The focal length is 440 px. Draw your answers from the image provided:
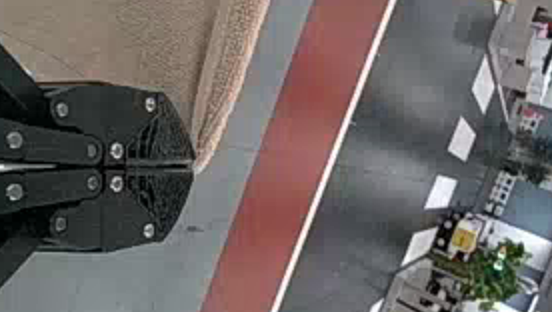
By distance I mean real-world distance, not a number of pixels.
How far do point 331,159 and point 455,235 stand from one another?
5.875 meters

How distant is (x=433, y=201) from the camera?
654.7cm

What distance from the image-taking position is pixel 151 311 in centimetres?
202.8

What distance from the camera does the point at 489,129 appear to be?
8521mm

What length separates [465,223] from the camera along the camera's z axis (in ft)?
26.267

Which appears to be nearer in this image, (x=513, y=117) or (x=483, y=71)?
(x=483, y=71)

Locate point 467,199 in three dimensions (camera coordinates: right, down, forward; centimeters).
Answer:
(434.1, 97.9, 936.3)

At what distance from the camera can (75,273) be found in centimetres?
162.0

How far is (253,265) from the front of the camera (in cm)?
264.4

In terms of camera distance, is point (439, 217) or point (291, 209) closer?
point (291, 209)

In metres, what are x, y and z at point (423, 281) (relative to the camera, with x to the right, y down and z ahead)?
(2.795, 2.384, 7.915)

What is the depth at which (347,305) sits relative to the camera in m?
4.649

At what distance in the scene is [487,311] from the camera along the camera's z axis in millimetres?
7949

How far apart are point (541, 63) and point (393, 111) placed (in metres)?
5.051

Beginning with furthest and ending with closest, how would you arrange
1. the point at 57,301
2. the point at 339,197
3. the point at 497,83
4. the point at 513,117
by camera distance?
1. the point at 513,117
2. the point at 497,83
3. the point at 339,197
4. the point at 57,301

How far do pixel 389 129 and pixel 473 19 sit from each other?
2.113 metres

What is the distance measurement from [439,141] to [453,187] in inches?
101.07

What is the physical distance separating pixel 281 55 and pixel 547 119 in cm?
1252.0

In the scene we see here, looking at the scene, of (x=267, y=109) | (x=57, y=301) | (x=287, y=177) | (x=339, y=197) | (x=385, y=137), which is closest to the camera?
(x=57, y=301)

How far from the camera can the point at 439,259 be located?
801.3 cm

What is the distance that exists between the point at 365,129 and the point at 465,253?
19.323ft

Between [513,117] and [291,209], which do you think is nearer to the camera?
[291,209]

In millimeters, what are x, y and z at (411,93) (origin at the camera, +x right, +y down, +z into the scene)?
(1245, -582, 3882)
